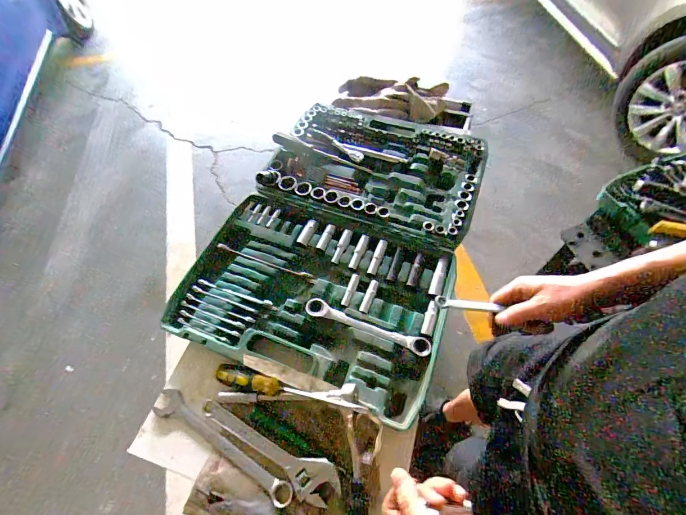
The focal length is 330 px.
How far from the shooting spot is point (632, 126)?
55.32 inches

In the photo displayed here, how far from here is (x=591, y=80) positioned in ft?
4.691

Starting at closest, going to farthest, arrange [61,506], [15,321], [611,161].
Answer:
[61,506]
[15,321]
[611,161]

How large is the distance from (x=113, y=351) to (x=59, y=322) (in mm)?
245

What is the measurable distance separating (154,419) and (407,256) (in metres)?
0.481

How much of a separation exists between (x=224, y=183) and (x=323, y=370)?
143.4 cm

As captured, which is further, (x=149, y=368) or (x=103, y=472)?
(x=149, y=368)

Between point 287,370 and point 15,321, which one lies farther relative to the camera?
point 15,321

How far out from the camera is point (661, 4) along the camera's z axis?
1149mm

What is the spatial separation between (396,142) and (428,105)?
155 millimetres

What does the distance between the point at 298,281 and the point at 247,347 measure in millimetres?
137

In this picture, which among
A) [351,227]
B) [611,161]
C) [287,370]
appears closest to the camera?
[287,370]

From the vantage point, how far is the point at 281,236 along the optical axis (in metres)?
0.631

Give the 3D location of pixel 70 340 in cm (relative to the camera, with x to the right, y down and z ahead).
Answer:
(-119.1, 36.5, 143.7)

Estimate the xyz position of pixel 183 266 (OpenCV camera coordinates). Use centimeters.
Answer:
(-76.3, 4.4, 156.8)

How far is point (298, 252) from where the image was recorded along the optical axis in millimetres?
610

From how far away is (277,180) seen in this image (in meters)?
0.674

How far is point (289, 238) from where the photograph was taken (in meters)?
0.626

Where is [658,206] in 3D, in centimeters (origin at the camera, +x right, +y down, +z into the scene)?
(57.6, -9.3, 60.0)

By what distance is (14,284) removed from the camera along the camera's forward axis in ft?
4.736

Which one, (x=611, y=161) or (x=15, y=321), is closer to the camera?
(x=15, y=321)

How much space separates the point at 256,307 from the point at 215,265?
4.83 inches

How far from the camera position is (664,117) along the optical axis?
1365 mm
